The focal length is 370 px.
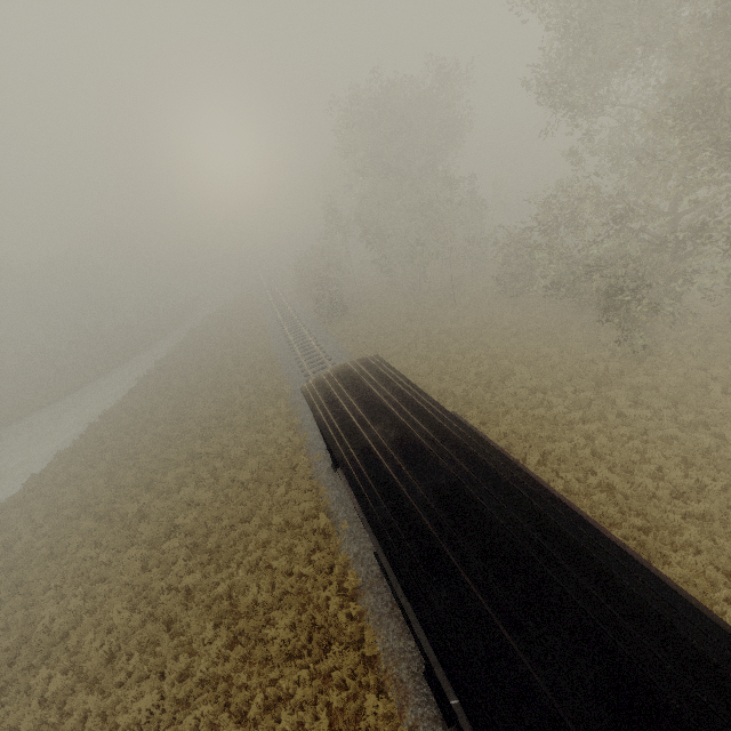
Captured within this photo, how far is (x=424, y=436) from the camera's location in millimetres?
9516

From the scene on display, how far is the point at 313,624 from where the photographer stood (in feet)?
38.9

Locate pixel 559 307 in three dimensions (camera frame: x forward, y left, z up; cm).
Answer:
(2531, -1341, 399)

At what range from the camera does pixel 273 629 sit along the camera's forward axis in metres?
11.4

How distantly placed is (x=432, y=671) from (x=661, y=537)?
8238 millimetres

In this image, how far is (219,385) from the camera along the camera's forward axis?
31.2m

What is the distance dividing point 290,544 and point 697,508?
13.8 metres

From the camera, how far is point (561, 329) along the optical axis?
22750 millimetres

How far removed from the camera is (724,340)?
17422mm

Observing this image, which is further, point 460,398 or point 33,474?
point 33,474

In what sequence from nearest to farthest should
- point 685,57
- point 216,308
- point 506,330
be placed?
point 685,57, point 506,330, point 216,308

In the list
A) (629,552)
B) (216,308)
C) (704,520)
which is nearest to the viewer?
(629,552)

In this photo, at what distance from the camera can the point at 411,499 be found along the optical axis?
25.7 ft

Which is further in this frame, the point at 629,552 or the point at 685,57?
the point at 685,57

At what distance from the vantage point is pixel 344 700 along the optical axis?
986cm

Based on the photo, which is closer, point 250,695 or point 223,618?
point 250,695

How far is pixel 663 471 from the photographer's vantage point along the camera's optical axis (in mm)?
12875

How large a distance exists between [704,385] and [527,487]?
14.1m

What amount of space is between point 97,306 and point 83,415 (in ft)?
80.5

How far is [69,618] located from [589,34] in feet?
102
